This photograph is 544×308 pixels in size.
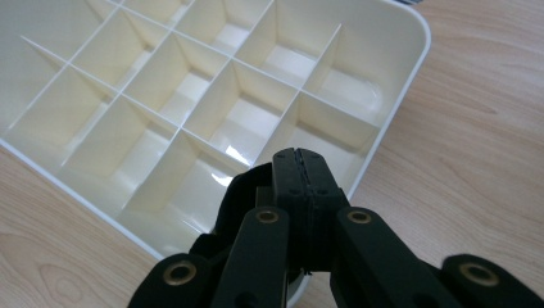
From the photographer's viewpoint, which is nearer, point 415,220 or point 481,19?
point 415,220

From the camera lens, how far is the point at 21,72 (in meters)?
0.241

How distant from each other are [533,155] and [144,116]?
307 millimetres

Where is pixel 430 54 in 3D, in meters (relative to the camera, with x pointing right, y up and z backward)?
(0.140, 0.088, -0.245)

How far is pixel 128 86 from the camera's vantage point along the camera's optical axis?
206mm

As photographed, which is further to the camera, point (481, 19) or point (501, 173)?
point (481, 19)

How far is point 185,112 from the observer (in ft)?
0.809

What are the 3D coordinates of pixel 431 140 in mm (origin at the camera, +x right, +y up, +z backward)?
(127, 10, -220)

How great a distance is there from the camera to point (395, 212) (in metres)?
0.206

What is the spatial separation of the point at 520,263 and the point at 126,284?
0.280 metres

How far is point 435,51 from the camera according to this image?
9.65 inches

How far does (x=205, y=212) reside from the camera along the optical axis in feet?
0.712

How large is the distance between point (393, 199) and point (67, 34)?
32.1 centimetres

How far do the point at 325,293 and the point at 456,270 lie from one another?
157 millimetres

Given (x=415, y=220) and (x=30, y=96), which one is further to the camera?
(x=30, y=96)

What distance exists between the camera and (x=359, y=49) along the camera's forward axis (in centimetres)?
21.3

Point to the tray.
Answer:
(397, 82)

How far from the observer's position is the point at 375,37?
0.197 m
